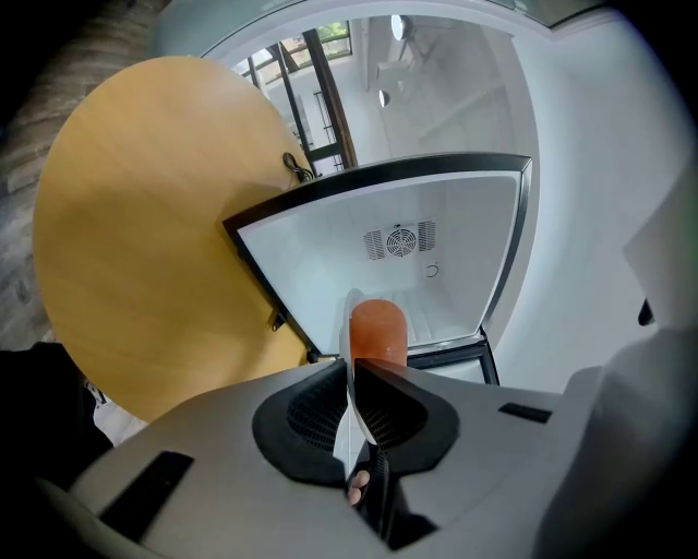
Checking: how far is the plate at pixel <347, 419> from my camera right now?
That's 31.5 centimeters.

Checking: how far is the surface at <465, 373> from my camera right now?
That's 30.9 centimeters.

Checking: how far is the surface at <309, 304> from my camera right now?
That's 39.0 centimeters.

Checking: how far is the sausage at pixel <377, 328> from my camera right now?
That's 12.0 centimeters.

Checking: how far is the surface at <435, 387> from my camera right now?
That's 6.4 centimeters.

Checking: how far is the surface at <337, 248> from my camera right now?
That's 46.5 centimeters.

